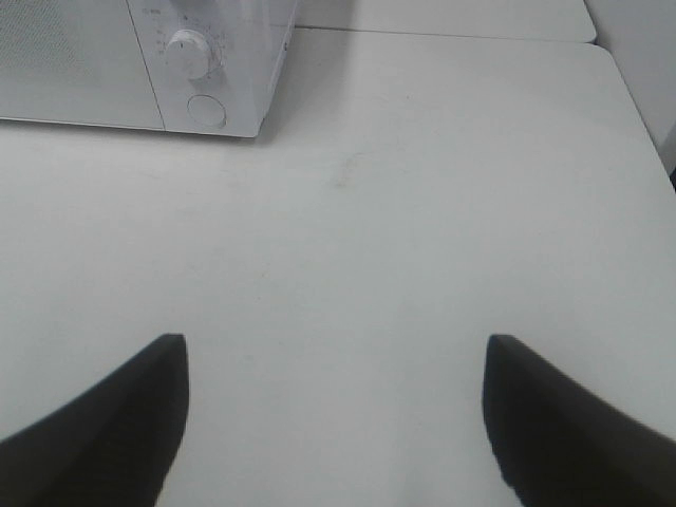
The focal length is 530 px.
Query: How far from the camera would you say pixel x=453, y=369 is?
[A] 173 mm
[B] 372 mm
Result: B
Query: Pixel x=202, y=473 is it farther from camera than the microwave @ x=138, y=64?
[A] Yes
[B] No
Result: B
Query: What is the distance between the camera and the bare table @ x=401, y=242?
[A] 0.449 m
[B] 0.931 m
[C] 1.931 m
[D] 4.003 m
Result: A
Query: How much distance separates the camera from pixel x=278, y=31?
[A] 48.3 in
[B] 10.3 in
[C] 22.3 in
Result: C
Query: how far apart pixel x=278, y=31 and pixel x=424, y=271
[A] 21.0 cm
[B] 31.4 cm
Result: B
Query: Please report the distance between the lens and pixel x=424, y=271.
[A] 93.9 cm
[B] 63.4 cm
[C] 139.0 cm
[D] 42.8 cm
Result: D
